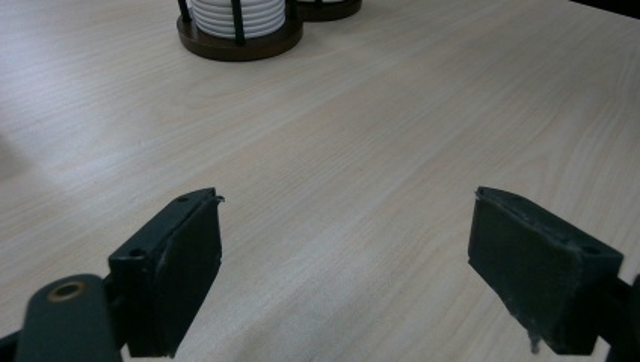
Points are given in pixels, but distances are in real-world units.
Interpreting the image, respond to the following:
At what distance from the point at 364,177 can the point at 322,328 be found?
0.08 metres

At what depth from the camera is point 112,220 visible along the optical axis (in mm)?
155

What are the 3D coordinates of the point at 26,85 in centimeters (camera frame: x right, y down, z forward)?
(-20.3, -6.6, 22.4)

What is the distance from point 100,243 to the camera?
0.15m

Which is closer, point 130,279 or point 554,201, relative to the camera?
point 130,279

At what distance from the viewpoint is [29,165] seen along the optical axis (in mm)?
176

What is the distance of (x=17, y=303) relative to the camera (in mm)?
122

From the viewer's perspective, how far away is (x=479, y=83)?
0.835 ft

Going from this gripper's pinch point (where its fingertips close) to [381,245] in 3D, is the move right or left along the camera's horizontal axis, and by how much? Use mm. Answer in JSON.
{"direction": "right", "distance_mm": 19}

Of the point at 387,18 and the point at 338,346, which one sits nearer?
the point at 338,346

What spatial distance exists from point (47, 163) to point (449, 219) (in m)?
0.22

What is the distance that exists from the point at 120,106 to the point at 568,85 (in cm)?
33.3

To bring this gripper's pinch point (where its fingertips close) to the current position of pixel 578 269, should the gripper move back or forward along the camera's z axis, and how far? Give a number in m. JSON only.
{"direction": "back", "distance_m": 0.054}

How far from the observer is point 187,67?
0.823 ft

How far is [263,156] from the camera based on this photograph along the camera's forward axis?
0.620ft

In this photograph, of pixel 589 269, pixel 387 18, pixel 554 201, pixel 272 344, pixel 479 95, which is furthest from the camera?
pixel 387 18

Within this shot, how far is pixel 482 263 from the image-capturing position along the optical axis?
0.09m

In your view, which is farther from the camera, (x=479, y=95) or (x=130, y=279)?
(x=479, y=95)

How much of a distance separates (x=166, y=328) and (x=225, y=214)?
0.307 feet

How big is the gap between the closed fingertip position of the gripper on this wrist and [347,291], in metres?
0.05

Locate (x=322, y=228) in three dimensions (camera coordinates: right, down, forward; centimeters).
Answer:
(0.1, 2.3, 15.8)

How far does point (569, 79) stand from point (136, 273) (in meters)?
0.33

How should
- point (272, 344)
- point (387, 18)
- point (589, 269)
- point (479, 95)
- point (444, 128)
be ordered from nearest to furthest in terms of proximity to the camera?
point (589, 269), point (272, 344), point (444, 128), point (479, 95), point (387, 18)

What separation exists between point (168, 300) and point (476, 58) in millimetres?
302

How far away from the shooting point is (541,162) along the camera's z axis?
0.648 ft

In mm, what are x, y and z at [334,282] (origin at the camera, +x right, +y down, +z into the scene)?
(6, 43, 140)

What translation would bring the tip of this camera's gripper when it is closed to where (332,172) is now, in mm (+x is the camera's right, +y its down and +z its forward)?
(-3, -12, 70)
